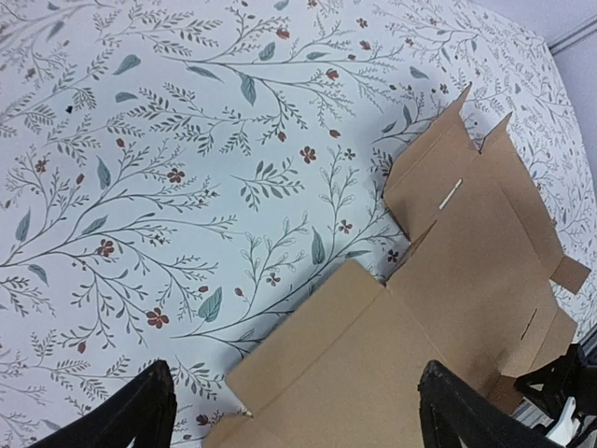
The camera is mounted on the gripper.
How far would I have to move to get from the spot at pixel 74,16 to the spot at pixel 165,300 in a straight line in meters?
0.334 m
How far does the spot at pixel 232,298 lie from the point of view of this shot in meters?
0.270 m
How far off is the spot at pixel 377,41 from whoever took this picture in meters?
0.359 m
